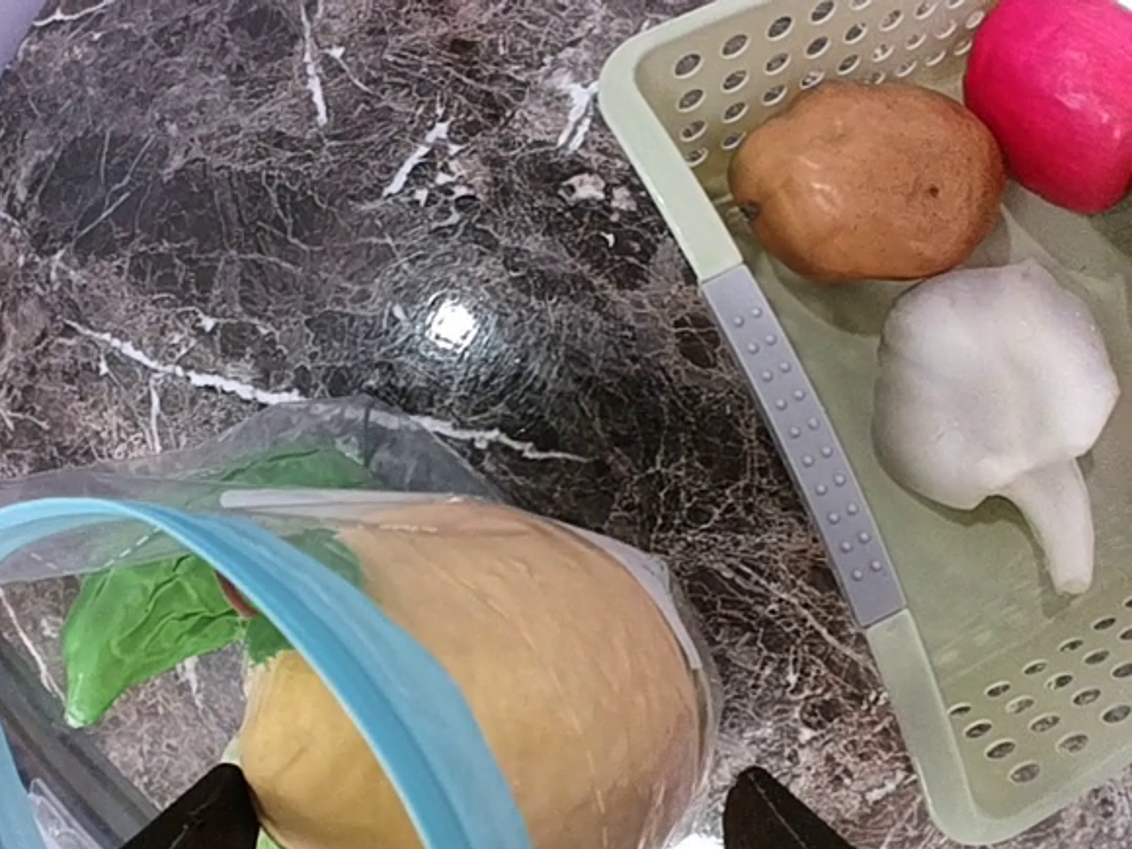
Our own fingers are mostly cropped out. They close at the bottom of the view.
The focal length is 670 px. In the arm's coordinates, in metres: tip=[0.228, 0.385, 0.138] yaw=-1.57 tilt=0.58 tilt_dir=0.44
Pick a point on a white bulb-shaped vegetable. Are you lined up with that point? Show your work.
White bulb-shaped vegetable: at (996, 379)
Where the gripper would land: (491, 809)
Gap right in the picture ≈ 0.124 m
Gap up in the picture ≈ 0.081 m
Picture right, in the arm's axes = (cos(yaw), sin(yaw)) = (cos(-1.57), sin(-1.57)) = (0.001, -1.000)
Picture up, in the arm's axes = (-sin(yaw), cos(yaw)) = (1.000, 0.001)
Move = gap right × picture right + gap up × picture up = 0.124 × (0.001, -1.000) + 0.081 × (1.000, 0.001) = (0.081, -0.124) m
Target = tip + move = (0.228, 0.385) + (0.081, -0.124) = (0.309, 0.261) m
Length of the move = √(0.081² + (-0.124)²) = 0.148 m
Lined up (within 0.02 m)? 0.148 ≥ 0.02, so no
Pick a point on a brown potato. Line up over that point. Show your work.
Brown potato: at (873, 180)
Where the gripper would land: (491, 809)
Gap right in the picture ≈ 0.087 m
Gap up in the picture ≈ 0.132 m
Picture right, in the arm's axes = (cos(yaw), sin(yaw)) = (cos(-1.57), sin(-1.57)) = (0.001, -1.000)
Picture up, in the arm's axes = (-sin(yaw), cos(yaw)) = (1.000, 0.001)
Move = gap right × picture right + gap up × picture up = 0.087 × (0.001, -1.000) + 0.132 × (1.000, 0.001) = (0.132, -0.087) m
Target = tip + move = (0.228, 0.385) + (0.132, -0.087) = (0.360, 0.298) m
Length of the move = √(0.132² + (-0.087)²) = 0.158 m
Lined up already (within 0.02 m)? 0.158 ≥ 0.02, so no
